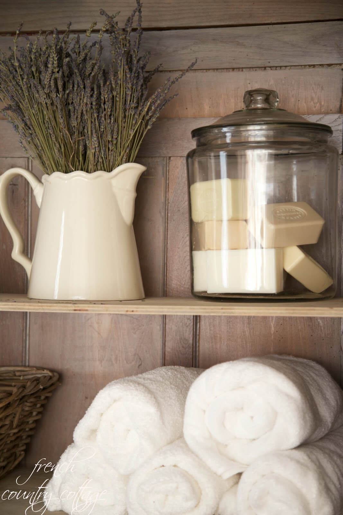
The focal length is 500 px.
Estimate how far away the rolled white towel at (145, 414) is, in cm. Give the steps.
Edges: (190, 368), (121, 475)
Physical size ~ 18.4 cm
Size in pixels = sqrt((190 - 121)**2 + (475 - 368)**2) = 127 px
Depth = focal length * physical size / size in pixels = 500 * 18.4 / 127 = 72.4 cm
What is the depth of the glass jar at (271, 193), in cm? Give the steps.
Edges: (259, 88), (259, 298)
Physical size ~ 33.8 cm
Size in pixels = 298 - 88 = 210 px
Depth = focal length * physical size / size in pixels = 500 * 33.8 / 210 = 80.5 cm
